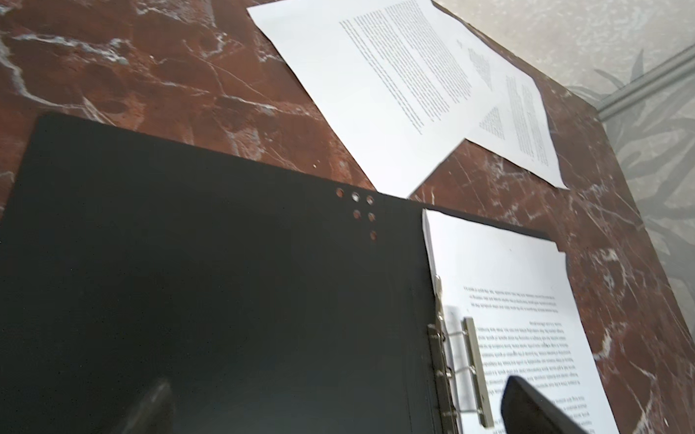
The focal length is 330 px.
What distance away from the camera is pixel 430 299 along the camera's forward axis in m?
0.277

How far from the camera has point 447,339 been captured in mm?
263

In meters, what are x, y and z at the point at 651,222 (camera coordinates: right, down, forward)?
(0.577, 0.008, 0.647)

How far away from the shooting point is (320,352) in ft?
0.696

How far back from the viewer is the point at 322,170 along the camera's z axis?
266 mm

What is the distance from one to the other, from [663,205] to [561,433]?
2.587 feet

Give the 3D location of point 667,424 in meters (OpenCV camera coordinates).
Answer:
(0.378, 0.229, 0.410)

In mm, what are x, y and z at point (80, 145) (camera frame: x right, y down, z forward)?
(-149, -38, 179)

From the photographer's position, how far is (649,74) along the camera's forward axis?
26.29 inches

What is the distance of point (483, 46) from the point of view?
1.698 feet

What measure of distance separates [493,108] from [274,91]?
1.083 feet

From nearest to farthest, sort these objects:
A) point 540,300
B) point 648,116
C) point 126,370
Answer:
point 126,370
point 540,300
point 648,116

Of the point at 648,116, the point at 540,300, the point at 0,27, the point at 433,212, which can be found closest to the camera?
the point at 0,27

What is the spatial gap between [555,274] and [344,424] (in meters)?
0.302

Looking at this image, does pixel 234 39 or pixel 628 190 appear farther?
pixel 628 190

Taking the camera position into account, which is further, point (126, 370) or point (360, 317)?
point (360, 317)

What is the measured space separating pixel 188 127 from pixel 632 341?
0.558 m

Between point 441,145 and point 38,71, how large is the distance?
0.334 meters

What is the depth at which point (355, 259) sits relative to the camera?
0.251 meters

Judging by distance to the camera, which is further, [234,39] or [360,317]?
[234,39]

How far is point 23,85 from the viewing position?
17.5 cm

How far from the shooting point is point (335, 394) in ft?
0.682

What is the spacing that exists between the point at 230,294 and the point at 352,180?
5.23 inches
